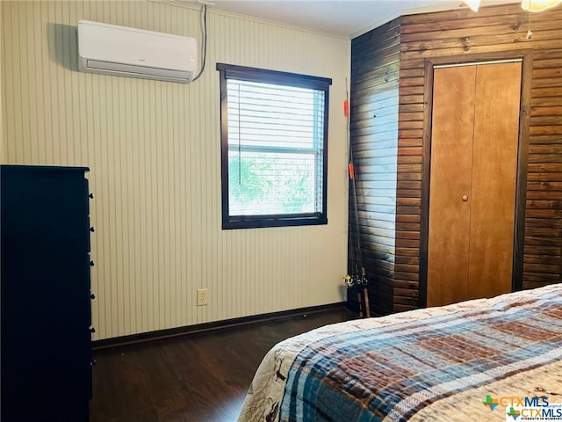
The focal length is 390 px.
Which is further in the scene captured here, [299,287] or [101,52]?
[299,287]

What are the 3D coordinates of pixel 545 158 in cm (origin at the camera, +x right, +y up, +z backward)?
(176, 35, -261)

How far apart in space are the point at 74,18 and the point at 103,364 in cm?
218

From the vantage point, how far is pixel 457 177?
284 centimetres

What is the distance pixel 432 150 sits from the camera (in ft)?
9.45

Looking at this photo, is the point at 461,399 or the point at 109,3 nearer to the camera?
the point at 461,399

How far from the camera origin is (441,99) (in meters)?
2.84

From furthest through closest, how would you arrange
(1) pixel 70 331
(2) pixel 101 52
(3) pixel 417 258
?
(3) pixel 417 258 > (2) pixel 101 52 > (1) pixel 70 331

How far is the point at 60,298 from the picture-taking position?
168 cm

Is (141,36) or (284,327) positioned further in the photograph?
(284,327)

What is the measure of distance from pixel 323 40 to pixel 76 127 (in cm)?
207

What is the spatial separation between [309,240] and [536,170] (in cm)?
174

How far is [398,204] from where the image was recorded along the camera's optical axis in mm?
2982

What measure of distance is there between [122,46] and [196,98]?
61 centimetres

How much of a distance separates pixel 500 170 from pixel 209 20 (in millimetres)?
2328

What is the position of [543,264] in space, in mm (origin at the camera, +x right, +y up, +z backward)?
(1773, -359, -2664)

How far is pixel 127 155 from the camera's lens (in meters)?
2.68

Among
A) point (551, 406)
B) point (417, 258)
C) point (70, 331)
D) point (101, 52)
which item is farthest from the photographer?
point (417, 258)

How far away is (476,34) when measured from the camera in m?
2.75

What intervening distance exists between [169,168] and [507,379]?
95.0 inches

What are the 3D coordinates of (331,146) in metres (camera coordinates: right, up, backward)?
(0.44, 0.57, -3.45)

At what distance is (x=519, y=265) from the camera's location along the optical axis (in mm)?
2713

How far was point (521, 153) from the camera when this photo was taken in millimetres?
2666
